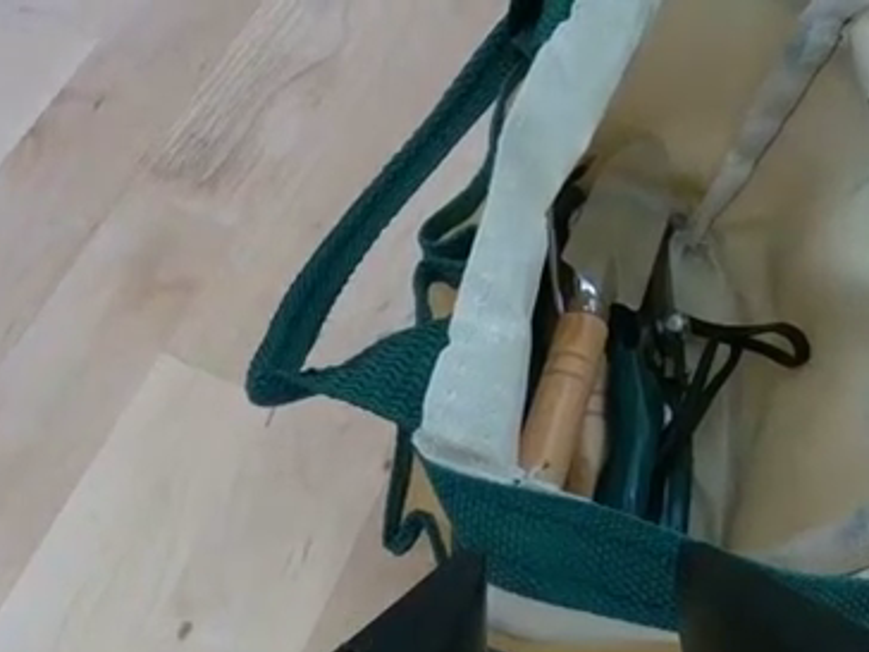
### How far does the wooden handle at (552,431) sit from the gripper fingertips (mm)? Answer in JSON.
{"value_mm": 131}

